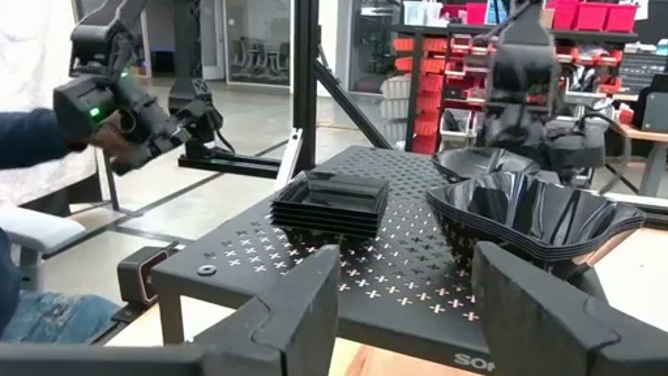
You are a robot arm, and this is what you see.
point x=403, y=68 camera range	2.9 m
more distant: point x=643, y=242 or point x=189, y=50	point x=189, y=50
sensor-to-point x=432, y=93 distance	2.8 m
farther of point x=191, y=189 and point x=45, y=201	point x=191, y=189
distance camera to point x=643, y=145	2.3 m
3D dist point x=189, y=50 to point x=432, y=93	2.2 m
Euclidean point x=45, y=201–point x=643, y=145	3.3 m
